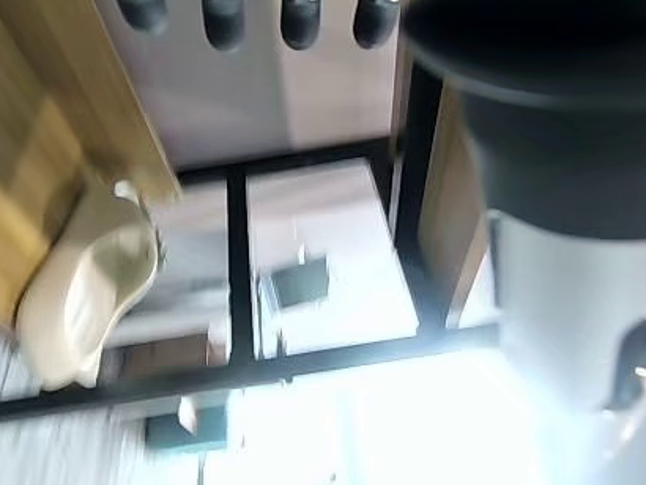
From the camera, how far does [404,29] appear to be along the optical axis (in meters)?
0.079

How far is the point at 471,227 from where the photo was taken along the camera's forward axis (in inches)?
21.95

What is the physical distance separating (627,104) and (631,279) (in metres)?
0.040

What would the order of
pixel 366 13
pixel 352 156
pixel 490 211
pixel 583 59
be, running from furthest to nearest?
pixel 352 156, pixel 366 13, pixel 490 211, pixel 583 59

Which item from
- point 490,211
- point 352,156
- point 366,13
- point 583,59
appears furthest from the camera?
point 352,156

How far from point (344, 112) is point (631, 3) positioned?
71.6 centimetres

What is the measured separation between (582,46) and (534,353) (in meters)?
0.077

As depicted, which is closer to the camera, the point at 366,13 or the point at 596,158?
the point at 596,158

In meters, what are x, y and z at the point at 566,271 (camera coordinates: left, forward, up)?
(-0.047, 0.100, -0.005)

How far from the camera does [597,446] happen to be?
0.146m

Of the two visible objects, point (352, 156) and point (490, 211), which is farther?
point (352, 156)

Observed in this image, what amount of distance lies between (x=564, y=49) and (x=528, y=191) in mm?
29

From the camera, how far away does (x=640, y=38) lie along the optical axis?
0.205 feet

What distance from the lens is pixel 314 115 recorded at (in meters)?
0.757

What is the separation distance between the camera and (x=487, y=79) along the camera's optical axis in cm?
7.3

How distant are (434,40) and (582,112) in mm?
23

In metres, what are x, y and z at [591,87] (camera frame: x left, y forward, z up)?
(-0.035, 0.067, 0.021)

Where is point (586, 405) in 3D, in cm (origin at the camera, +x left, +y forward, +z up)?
(-6.2, 12.5, -3.9)

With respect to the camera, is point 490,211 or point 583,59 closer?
point 583,59

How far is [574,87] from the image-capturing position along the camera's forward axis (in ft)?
0.223

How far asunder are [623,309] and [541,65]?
0.058 m

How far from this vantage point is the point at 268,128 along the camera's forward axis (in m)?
0.768

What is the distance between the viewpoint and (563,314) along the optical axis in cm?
10.8
